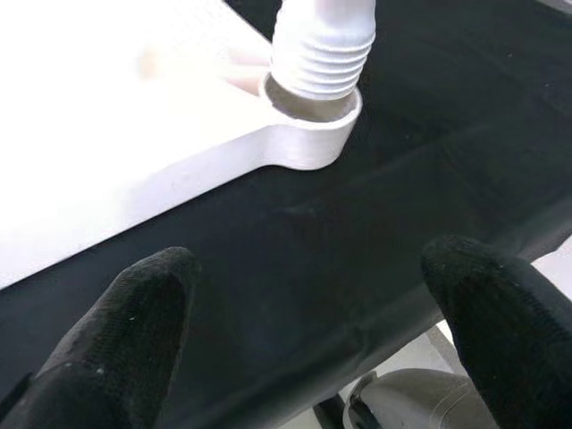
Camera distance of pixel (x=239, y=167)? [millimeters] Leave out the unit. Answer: 231
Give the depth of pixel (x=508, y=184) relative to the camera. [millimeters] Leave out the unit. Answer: 274
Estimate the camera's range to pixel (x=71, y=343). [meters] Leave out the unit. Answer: 0.061
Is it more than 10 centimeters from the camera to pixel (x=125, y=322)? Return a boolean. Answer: false
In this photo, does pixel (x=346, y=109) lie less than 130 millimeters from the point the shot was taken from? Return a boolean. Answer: false
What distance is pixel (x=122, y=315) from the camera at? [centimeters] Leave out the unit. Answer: 6.7
